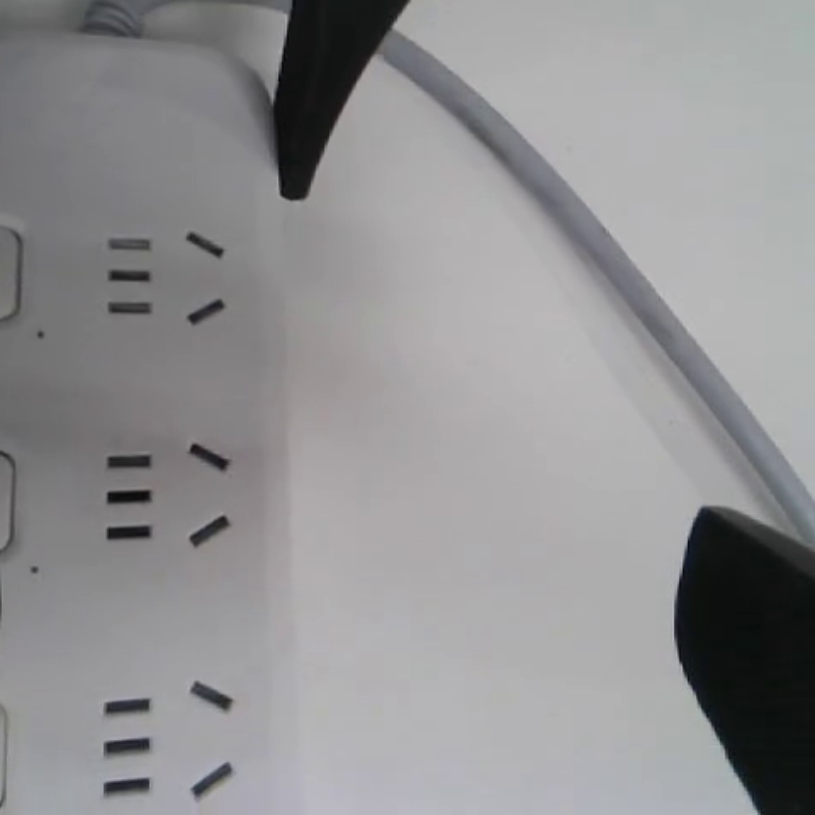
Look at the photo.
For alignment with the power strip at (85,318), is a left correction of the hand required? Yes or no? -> yes
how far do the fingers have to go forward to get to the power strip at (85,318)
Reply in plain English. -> Along the tool axis, the power strip at (85,318) sits beyond the tool tip by 2in.
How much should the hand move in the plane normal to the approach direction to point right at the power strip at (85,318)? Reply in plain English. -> The in-plane displacement from the gripper axis to the power strip at (85,318) amounts to 2in to the left and 1in up.
